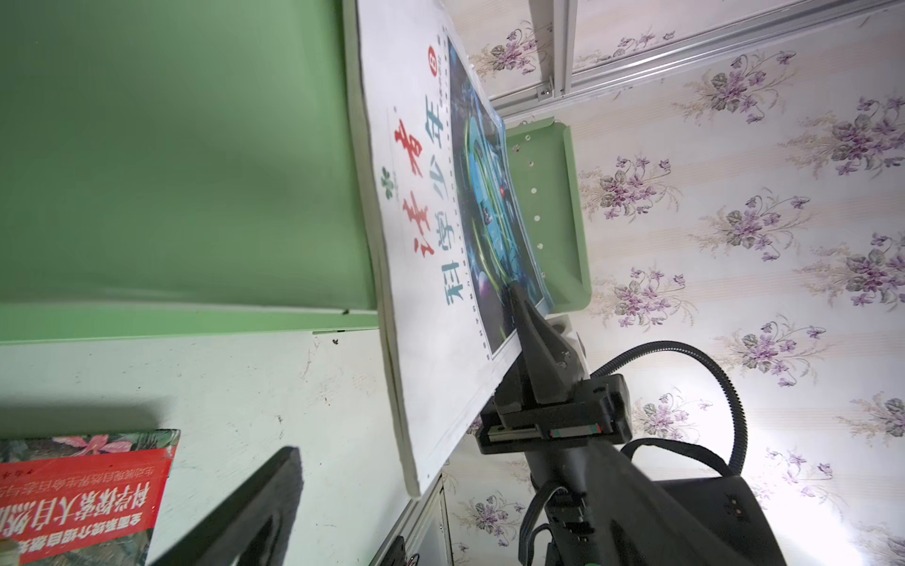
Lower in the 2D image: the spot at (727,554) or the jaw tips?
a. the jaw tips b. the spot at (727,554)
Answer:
b.
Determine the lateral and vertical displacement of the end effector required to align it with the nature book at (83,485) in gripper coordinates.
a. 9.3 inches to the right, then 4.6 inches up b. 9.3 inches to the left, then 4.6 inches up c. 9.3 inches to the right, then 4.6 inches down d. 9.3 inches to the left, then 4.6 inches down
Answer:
d.
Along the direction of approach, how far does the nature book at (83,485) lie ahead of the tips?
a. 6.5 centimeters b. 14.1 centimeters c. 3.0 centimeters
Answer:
a.
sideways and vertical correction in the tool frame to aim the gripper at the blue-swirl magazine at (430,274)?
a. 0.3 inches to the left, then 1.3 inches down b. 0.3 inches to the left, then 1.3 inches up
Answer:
b.
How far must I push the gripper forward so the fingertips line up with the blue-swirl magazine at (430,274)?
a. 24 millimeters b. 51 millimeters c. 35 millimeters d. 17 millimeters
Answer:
b.
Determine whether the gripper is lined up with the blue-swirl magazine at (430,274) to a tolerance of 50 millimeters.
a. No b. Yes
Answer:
b.
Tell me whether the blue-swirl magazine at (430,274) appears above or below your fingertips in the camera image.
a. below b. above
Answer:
b.
